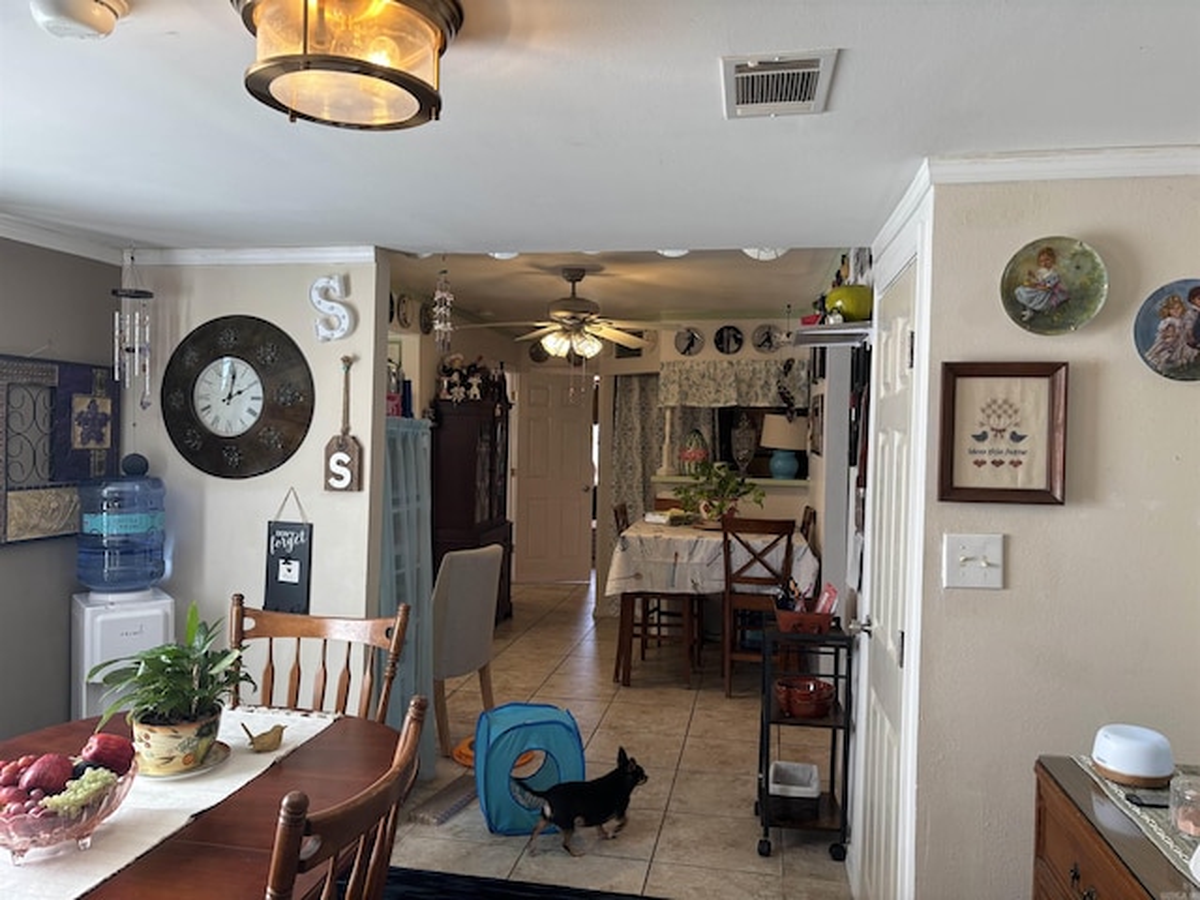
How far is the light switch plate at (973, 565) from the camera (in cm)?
199.3
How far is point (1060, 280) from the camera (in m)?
1.94
